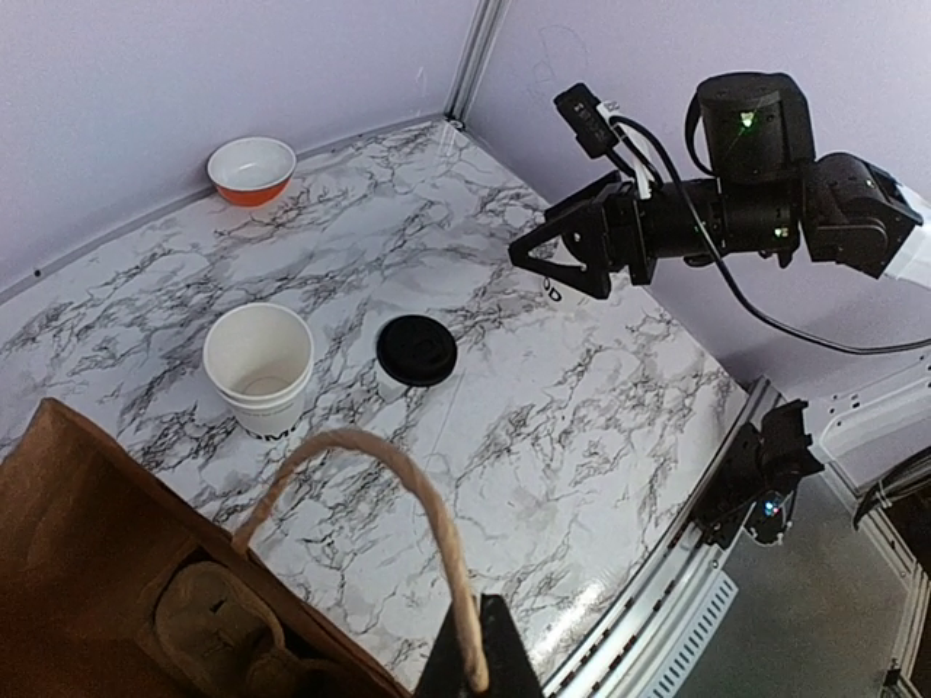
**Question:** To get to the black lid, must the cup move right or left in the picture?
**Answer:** right

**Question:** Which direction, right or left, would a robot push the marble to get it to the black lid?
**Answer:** left

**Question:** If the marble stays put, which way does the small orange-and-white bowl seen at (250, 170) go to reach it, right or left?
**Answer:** right

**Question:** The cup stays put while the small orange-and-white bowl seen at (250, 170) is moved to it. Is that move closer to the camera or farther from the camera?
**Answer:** closer

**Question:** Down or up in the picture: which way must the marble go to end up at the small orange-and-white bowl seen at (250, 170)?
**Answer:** up

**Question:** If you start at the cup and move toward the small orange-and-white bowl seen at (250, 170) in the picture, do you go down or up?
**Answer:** up

